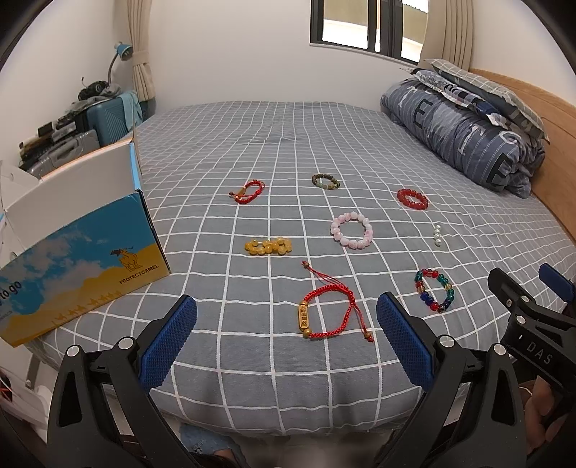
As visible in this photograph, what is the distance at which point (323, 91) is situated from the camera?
1071 millimetres

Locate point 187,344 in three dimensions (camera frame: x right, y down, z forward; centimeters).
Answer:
(-9.3, 10.1, 17.5)

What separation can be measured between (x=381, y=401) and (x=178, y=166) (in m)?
0.616

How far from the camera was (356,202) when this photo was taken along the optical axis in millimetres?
378

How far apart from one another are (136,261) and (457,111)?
1.078 m

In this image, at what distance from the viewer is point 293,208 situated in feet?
1.153

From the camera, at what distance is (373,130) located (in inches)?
35.33

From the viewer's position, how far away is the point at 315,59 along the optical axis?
0.940 metres

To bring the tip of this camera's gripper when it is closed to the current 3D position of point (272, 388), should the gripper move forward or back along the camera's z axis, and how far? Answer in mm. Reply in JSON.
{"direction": "forward", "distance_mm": 22}

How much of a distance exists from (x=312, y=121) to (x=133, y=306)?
989 mm

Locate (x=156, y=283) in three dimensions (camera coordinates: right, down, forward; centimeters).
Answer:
(-15.5, 5.6, 22.6)

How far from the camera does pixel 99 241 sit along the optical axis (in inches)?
6.24

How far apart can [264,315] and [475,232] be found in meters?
0.438

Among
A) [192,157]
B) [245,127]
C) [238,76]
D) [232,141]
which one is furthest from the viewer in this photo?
[238,76]

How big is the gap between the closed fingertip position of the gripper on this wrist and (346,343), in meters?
0.098

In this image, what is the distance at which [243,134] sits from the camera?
29.92 inches

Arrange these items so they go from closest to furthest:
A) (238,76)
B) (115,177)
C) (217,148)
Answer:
(115,177) < (217,148) < (238,76)

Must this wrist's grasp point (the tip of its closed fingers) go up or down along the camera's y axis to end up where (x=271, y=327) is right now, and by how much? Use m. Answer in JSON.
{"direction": "down", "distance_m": 0.050}

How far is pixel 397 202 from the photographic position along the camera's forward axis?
0.393 metres

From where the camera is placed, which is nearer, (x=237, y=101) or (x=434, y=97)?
(x=434, y=97)

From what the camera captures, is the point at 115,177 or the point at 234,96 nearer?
the point at 115,177

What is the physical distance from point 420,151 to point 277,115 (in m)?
0.689

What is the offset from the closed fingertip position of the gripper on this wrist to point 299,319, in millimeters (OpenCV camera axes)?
(12, 42, 67)

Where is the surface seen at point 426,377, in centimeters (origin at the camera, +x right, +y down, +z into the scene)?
(4.8, 4.8, 5.3)

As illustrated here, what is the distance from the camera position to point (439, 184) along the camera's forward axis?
49.7cm

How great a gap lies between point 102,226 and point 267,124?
86.8 centimetres

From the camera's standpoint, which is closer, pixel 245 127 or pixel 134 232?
pixel 134 232
